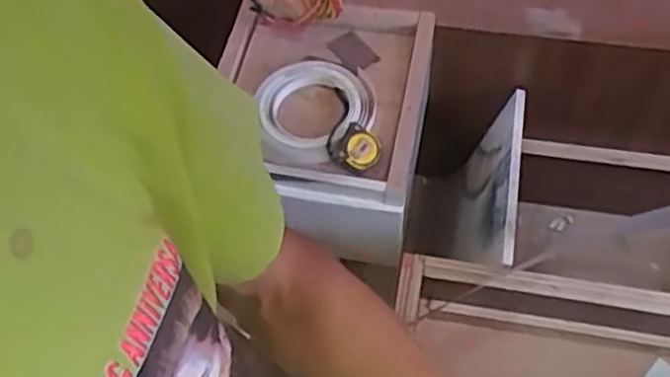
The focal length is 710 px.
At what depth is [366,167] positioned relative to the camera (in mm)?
1095

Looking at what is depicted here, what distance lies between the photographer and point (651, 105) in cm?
144.8

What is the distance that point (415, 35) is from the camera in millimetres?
1269

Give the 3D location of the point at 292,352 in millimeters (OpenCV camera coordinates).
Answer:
(-26, 100, 430)

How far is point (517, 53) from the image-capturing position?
1508 mm

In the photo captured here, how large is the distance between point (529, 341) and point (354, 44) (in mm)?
622

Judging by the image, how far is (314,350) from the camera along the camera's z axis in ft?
1.385

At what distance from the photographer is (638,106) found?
1.457m

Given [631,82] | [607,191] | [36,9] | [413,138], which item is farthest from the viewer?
[607,191]

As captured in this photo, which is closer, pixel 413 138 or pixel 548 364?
pixel 413 138

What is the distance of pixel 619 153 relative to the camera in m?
1.565

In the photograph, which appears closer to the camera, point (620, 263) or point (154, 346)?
point (154, 346)

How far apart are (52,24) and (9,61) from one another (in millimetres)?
22

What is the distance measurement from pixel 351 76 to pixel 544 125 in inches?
23.54

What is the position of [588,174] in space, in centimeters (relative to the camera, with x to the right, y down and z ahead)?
(57.9, -3.3, 161.5)

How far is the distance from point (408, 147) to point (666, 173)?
0.765 meters

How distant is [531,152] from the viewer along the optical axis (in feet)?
5.249

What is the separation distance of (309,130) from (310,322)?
2.539 feet

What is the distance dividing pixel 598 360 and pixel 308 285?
97.8cm

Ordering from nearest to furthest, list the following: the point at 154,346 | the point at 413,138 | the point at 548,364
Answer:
the point at 154,346 → the point at 413,138 → the point at 548,364

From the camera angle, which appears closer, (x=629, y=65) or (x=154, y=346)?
(x=154, y=346)

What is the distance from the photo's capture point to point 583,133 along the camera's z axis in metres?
1.562

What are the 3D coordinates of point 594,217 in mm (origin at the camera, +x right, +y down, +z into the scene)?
(627, 70, 1708)
